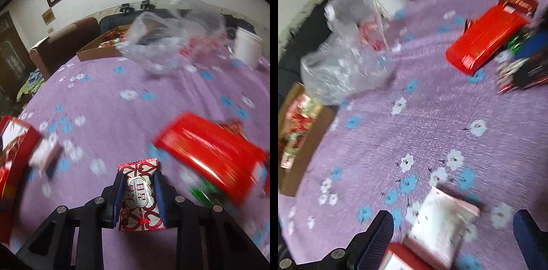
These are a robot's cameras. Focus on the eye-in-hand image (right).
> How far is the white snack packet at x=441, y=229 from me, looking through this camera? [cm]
15.3 cm
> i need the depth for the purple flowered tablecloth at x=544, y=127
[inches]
6.1 in
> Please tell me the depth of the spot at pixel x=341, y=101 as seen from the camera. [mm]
312 mm
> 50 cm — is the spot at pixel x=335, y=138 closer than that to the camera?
yep
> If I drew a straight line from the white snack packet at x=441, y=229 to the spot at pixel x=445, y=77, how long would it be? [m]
0.181 m
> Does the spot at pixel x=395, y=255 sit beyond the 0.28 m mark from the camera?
nope
